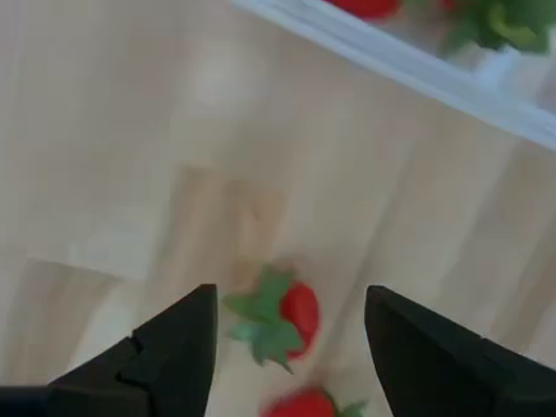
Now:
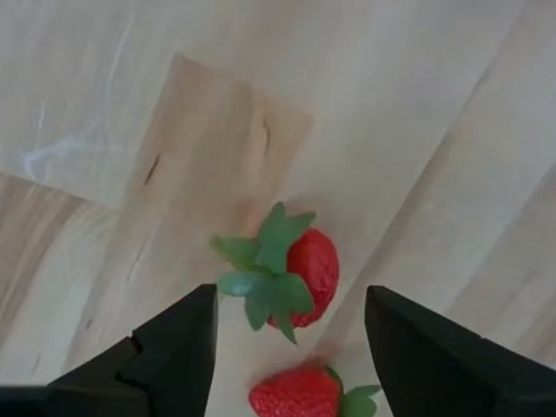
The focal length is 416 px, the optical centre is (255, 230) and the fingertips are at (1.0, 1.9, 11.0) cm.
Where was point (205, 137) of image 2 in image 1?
[206, 221]
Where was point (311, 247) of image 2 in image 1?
[297, 297]
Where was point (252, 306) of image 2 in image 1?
[255, 347]
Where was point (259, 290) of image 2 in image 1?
[259, 335]
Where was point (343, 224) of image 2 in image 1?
[320, 273]
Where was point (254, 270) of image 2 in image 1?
[254, 320]
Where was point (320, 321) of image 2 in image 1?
[311, 354]
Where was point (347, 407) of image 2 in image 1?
out of view
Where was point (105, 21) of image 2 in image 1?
[127, 148]
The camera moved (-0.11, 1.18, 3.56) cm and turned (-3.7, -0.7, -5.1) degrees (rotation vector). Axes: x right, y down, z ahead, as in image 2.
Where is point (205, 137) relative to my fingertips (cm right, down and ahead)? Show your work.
Same point in image 1: (206, 221)
Lens distortion: small
With the camera's turn undone = (206, 221) rotated by (3.7, 0.7, 5.1) degrees = (213, 190)
Shift in y = 190 - 137 = 53 px
Pixels from centre = 190 - 230 = -40 px
Depth = (focal length · move down - pixels from centre · move ahead) / shift = (416 · 1.18 - (-40) · 3.56) / 53 = (490.88 - (-142.4)) / 53 = 633.28 / 53 = 11.9 cm
Right of the camera = (x - centre x) · depth / focal length = (205 - 255) · 11.9 / 416 = -1.4 cm
Down from the camera = (y - centre y) · depth / focal length = (137 - 230) · 11.9 / 416 = -2.7 cm
From the fingertips = (right, down, depth) - fingertips = (-1.4, -2.7, 11.9) - (1.0, 1.9, 11.0) = (-2.4, -4.6, 0.9) cm
Between the fingers? no
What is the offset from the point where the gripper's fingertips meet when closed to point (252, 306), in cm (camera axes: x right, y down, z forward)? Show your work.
Same point in image 1: (255, 347)
Lens distortion: small, but the parallax is too slight for a reliable depth
Estimated depth ≈ 12.4 cm
Right of the camera = (x - centre x) · depth / focal length = (252 - 255) · 12.4 / 416 = -0.1 cm
Down from the camera = (y - centre y) · depth / focal length = (306 - 230) · 12.4 / 416 = 2.3 cm
From the fingertips = (right, down, depth) - fingertips = (-0.1, 2.3, 12.4) - (1.0, 1.9, 11.0) = (-1.1, 0.4, 1.4) cm
Between the fingers? maybe
